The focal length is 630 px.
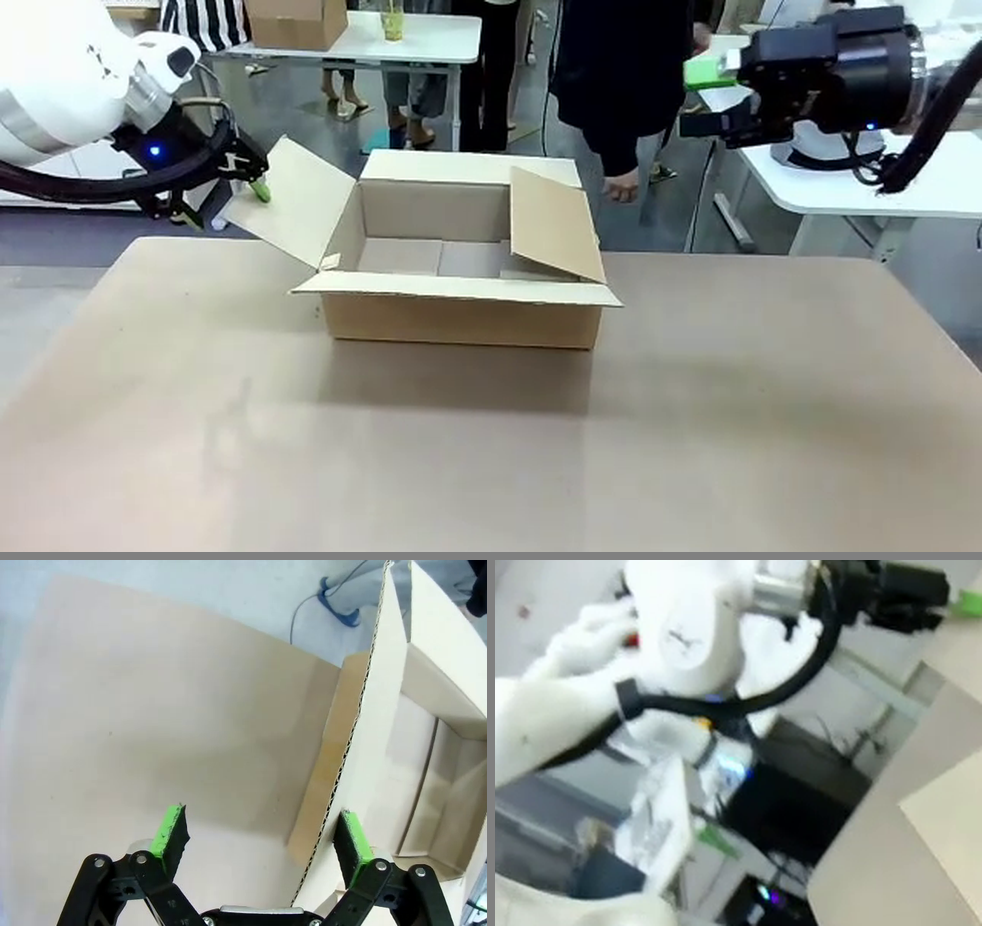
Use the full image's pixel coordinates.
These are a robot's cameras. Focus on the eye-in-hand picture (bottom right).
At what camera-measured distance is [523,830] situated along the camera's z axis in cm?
512.7

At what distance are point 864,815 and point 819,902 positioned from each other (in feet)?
0.47

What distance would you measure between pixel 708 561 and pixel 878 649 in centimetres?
264.3

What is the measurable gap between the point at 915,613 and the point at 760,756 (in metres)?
1.31

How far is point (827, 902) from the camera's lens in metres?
0.86

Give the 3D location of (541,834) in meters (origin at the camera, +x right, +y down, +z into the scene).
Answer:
(-1.701, 0.746, 5.200)

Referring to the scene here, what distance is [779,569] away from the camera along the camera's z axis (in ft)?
1.90

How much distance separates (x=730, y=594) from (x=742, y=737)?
55.69 inches

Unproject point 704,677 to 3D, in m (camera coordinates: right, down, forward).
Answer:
(-0.034, -0.064, 0.624)

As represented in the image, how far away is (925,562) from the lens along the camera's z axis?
10.399 ft

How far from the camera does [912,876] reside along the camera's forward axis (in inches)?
28.29

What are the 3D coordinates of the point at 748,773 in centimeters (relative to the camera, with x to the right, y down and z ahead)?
(2.7, 8.9, 186.0)

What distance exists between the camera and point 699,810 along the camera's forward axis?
2.03 meters

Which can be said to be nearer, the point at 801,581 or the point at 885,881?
the point at 801,581

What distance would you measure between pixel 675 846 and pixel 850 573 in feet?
4.78

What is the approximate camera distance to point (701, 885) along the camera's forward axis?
3.35 meters

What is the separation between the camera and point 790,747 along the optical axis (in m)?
2.19

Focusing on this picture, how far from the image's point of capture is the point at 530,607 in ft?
16.74

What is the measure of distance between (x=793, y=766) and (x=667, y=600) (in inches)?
55.36
